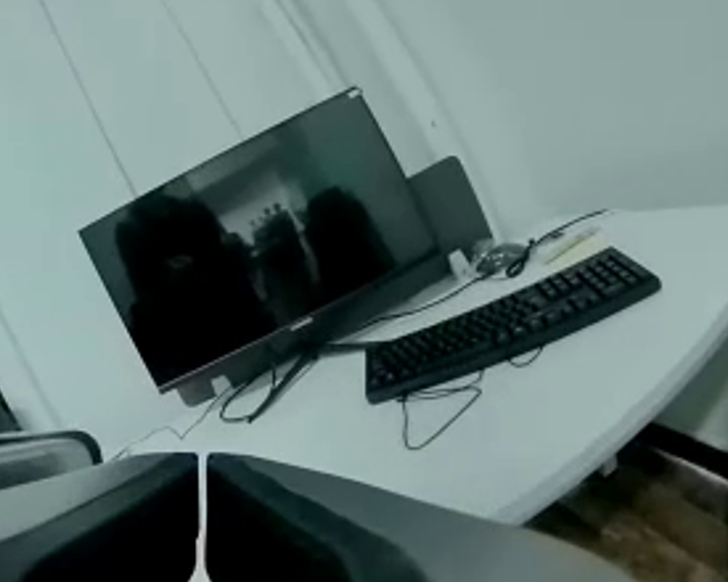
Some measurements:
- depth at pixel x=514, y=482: 389 mm
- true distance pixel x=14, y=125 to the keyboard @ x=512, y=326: 1187 mm
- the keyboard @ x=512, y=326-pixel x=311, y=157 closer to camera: The keyboard @ x=512, y=326
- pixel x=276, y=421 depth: 676 mm
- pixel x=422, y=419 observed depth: 541 mm
